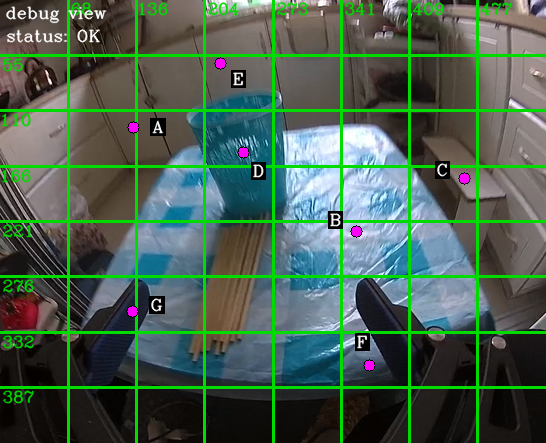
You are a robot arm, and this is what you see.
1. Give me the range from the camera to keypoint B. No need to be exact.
Approximately 33 cm.
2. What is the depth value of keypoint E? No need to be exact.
Somewhere near 108 cm.
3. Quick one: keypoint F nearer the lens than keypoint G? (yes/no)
no
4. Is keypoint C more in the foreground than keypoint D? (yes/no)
no
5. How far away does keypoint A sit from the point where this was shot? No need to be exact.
135 cm or so.
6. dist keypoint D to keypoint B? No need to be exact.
That's roughly 18 cm.
